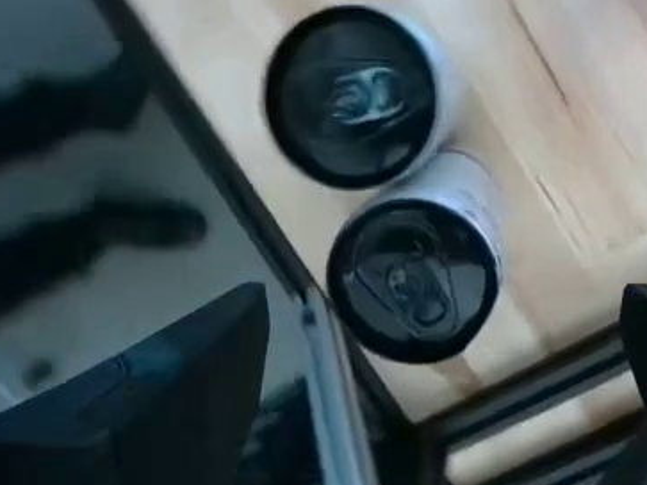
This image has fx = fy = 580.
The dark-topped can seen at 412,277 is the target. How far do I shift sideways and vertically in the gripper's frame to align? left: 9 millimetres, down: 24 millimetres
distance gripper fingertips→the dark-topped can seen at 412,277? 69 millimetres
